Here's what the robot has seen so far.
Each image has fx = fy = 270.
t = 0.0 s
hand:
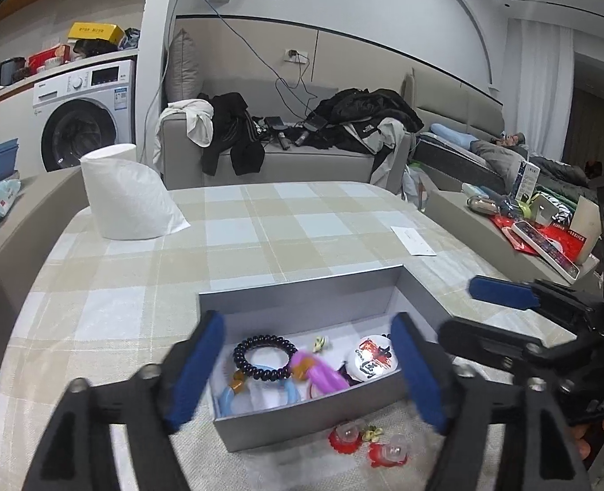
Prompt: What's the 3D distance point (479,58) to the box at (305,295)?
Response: 137.1 inches

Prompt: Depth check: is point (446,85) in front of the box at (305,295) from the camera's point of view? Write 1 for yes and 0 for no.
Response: 0

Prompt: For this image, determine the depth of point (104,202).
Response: 12.0 inches

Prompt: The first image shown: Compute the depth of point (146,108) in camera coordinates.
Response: 42.0 inches

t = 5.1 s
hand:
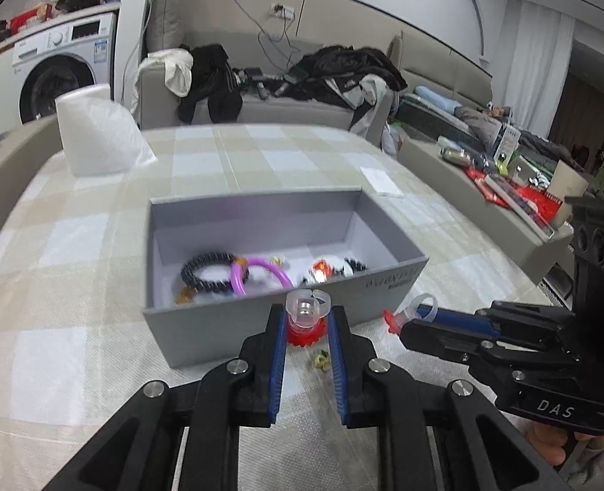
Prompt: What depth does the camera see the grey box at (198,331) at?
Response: 5.1 inches

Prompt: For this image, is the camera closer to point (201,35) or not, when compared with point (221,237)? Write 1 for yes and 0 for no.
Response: 0

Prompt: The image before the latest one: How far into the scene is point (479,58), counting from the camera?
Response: 81.1 inches

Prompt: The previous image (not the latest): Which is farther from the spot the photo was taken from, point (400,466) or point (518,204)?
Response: point (518,204)

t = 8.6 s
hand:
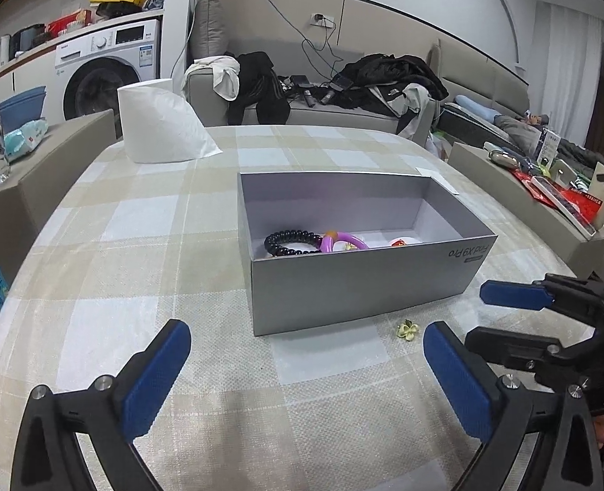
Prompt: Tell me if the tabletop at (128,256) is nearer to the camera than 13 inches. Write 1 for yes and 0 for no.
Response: 1

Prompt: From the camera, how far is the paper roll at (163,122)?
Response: 12.8 inches

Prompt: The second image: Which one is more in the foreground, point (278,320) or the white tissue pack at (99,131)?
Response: point (278,320)

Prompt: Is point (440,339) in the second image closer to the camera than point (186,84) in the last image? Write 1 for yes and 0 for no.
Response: 1

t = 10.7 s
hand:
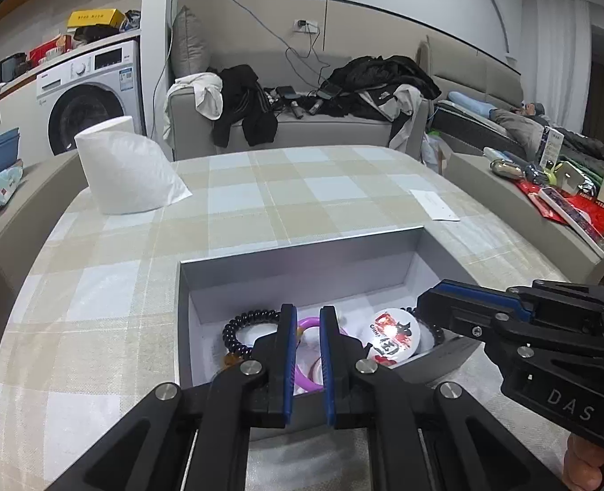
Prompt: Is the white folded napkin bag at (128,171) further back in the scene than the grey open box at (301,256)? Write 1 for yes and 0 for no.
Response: 1

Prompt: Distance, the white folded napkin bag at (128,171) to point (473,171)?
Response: 22.1 inches

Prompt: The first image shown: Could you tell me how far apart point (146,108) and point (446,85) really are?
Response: 96.4 inches

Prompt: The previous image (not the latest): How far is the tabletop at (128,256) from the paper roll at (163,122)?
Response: 8.9 inches

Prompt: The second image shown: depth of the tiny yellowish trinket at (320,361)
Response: 6.8 inches

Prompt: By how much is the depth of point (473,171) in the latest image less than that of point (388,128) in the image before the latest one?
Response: 36.8 inches

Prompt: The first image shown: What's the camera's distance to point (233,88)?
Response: 58.9 inches

